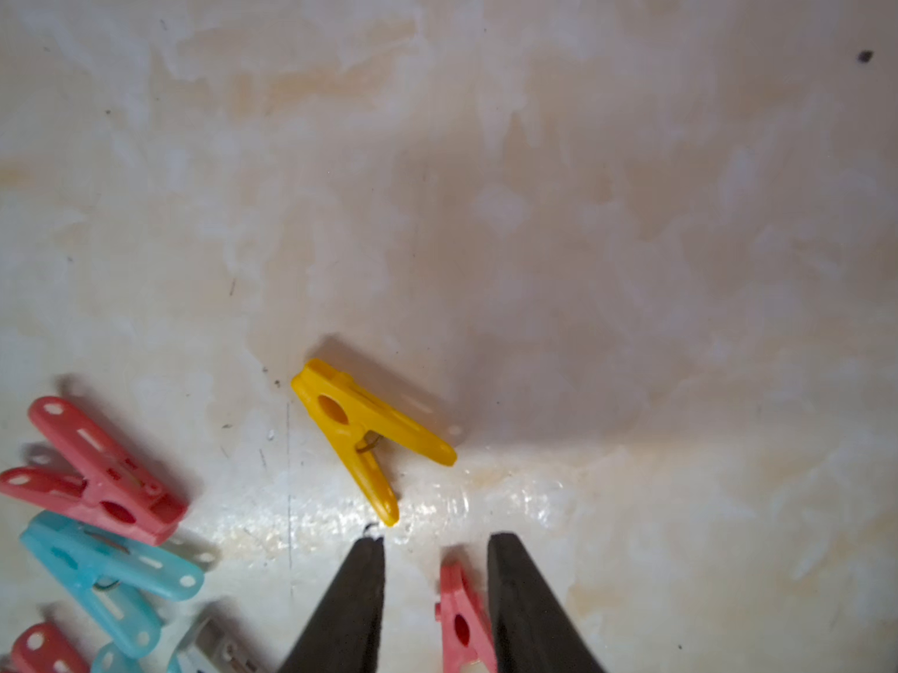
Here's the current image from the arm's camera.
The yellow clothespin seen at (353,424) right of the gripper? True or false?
False.

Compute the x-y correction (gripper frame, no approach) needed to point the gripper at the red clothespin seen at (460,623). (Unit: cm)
The alignment correction needed for the red clothespin seen at (460,623) in the tool frame is 0.6 cm right and 5.2 cm down.

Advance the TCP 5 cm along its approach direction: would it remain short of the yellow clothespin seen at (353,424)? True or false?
False.

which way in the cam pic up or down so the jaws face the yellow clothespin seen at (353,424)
Head up to aim at the yellow clothespin seen at (353,424).

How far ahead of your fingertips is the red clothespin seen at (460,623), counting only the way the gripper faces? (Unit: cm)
2.0 cm or so.

